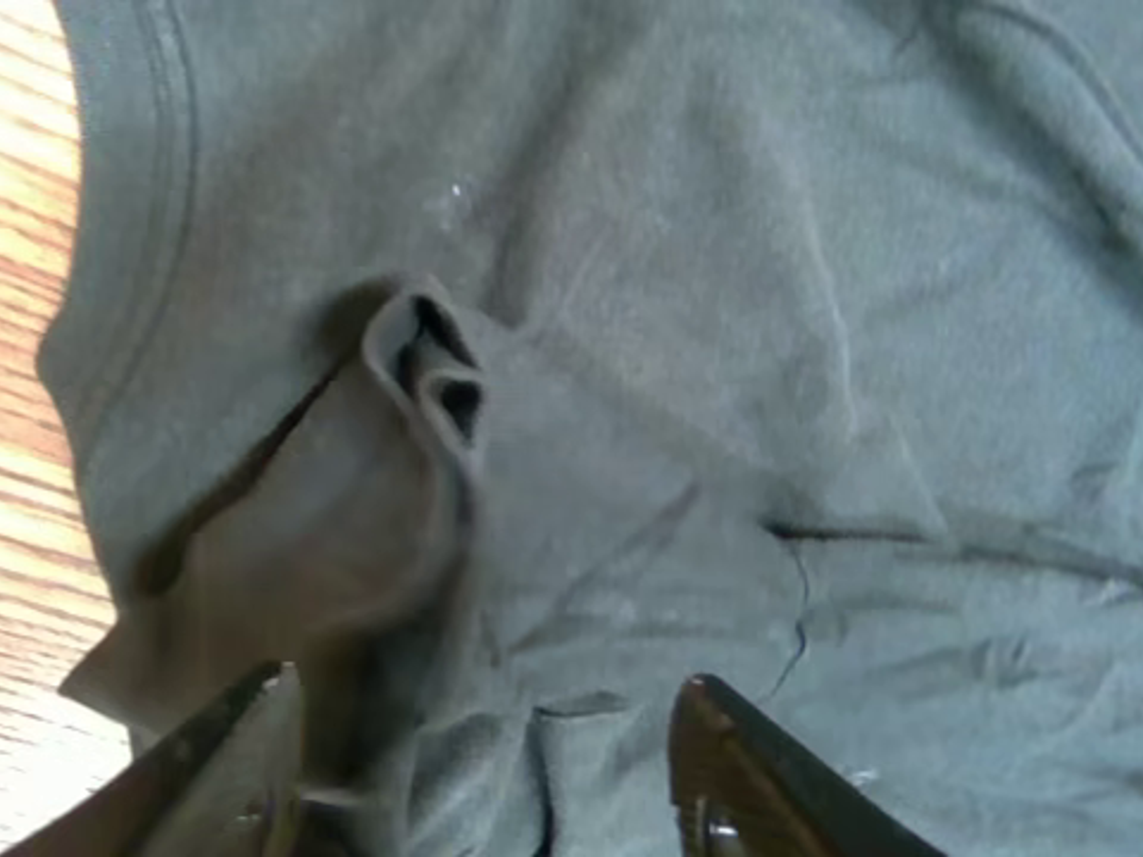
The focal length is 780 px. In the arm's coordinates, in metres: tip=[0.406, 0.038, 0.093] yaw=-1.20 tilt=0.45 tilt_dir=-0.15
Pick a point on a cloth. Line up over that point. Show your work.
Cloth: at (832, 236)
Spot straight below the gripper: (396, 538)
Error right in the picture: about 0.119 m
Error up in the picture: about 0.079 m
Picture right, in the arm's axes = (cos(yaw), sin(yaw)) = (cos(-1.20), sin(-1.20)) = (0.362, -0.932)
Picture up, in the arm's axes = (-sin(yaw), cos(yaw)) = (0.932, 0.362)
Move = error right * picture right + error up * picture up = 0.119 * (0.362, -0.932) + 0.079 * (0.932, 0.362) = (0.117, -0.082) m
Target = tip + move = (0.406, 0.038) + (0.117, -0.082) = (0.523, -0.044) m
Length of the move = sqrt(0.117^2 + (-0.082)^2) = 0.143 m
Lined up before the move (within 0.02 m)? 0.143 >= 0.02, so no
